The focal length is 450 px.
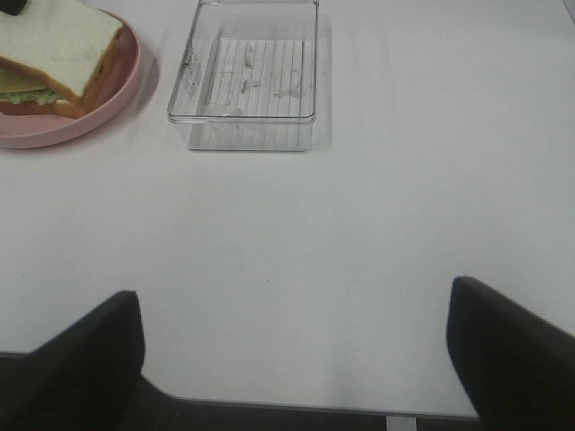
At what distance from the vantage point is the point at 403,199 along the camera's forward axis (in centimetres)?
39.3

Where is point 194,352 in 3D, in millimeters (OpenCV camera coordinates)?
(-67, 111, 326)

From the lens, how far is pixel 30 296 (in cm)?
35.6

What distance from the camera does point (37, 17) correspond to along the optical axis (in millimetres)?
477

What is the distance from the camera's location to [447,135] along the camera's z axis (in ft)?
1.420

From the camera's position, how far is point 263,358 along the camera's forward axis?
12.65 inches

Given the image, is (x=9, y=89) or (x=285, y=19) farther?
(x=285, y=19)

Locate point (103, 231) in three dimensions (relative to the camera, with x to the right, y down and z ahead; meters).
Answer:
(-0.157, 0.027, 0.387)

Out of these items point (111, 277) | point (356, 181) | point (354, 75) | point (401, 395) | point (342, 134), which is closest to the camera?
point (401, 395)

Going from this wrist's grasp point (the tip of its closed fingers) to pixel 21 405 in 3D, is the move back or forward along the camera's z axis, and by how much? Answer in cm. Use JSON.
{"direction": "back", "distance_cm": 5.2}

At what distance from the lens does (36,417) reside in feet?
0.232

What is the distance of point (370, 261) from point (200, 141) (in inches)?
7.65

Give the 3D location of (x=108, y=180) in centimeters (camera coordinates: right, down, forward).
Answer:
(-16.6, -1.7, 41.8)

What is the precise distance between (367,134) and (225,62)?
0.187 meters

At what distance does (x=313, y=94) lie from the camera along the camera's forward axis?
422 mm

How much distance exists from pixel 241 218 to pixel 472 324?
296mm

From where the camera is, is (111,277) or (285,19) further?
(285,19)

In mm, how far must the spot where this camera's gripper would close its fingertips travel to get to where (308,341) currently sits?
219

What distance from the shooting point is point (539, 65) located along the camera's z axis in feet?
1.581

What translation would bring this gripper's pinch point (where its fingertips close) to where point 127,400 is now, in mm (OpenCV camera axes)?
(-38, 16, -14)

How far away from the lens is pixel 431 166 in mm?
412

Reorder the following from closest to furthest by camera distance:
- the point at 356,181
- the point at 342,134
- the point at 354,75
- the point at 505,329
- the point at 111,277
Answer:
the point at 505,329 → the point at 111,277 → the point at 356,181 → the point at 342,134 → the point at 354,75

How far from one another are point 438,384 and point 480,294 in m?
0.237

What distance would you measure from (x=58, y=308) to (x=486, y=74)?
1.511ft

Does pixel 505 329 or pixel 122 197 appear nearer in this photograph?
pixel 505 329

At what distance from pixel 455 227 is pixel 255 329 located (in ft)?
0.601

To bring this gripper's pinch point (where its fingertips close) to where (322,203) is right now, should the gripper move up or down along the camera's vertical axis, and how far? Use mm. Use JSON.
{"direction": "up", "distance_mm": 28}
